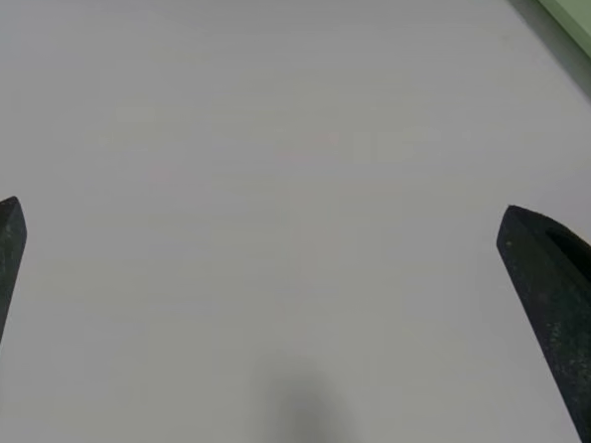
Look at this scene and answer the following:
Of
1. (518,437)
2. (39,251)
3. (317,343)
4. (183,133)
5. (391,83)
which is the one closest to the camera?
(518,437)

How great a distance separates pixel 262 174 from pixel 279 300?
68 millimetres

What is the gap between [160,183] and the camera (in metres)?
0.267

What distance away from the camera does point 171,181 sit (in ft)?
0.879

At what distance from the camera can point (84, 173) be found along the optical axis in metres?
0.273

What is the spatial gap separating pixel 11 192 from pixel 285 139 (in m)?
0.122

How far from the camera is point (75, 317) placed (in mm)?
216

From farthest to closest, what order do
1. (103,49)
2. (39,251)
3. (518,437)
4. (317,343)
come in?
(103,49)
(39,251)
(317,343)
(518,437)

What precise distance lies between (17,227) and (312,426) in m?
0.110

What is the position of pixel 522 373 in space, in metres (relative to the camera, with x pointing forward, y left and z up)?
(0.198, -0.066, -0.045)

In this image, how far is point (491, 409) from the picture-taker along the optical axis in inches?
7.47

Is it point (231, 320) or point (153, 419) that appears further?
point (231, 320)

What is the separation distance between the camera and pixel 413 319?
21.3cm

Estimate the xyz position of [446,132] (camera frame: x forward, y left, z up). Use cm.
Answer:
(28.4, -6.3, 3.8)

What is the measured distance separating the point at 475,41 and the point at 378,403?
214mm

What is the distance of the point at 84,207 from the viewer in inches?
10.16

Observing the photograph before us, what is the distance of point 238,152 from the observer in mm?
279

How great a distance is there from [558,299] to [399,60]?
0.239 m

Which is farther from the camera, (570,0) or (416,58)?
(570,0)

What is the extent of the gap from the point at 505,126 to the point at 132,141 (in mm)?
162

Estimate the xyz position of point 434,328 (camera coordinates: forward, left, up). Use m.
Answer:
(0.211, -0.043, -0.034)

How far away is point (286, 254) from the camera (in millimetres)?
235

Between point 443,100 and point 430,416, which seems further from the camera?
point 443,100
